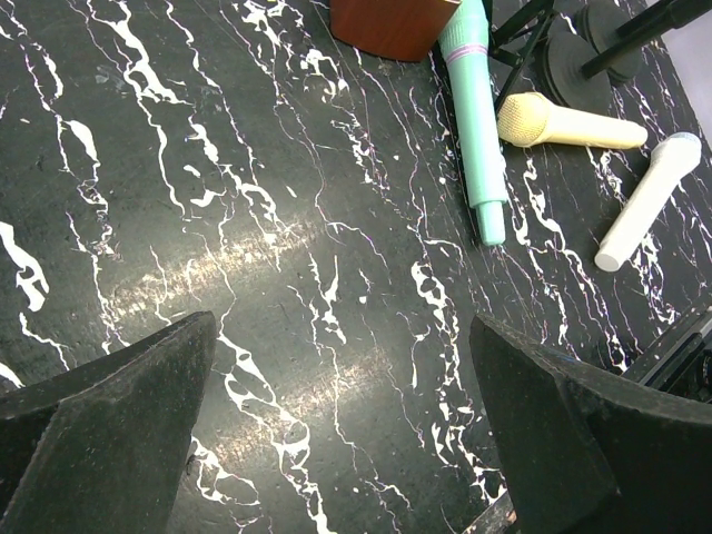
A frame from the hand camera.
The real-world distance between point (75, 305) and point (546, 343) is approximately 38 cm.
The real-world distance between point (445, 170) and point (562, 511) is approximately 33 cm.
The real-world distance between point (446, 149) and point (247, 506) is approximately 32 cm.
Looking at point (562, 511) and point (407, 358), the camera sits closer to point (562, 511).
